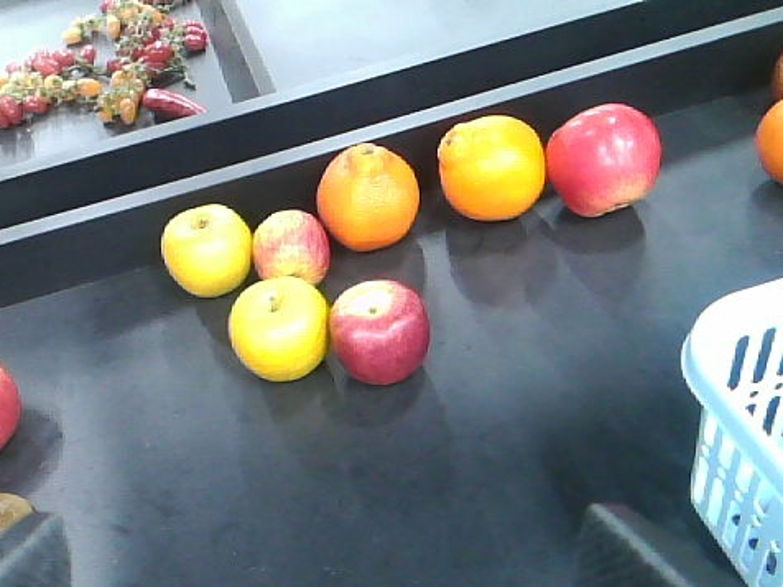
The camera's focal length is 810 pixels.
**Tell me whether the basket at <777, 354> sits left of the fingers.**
no

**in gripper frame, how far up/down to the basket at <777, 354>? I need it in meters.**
down: 0.096

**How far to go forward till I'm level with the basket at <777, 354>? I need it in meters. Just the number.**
0.327

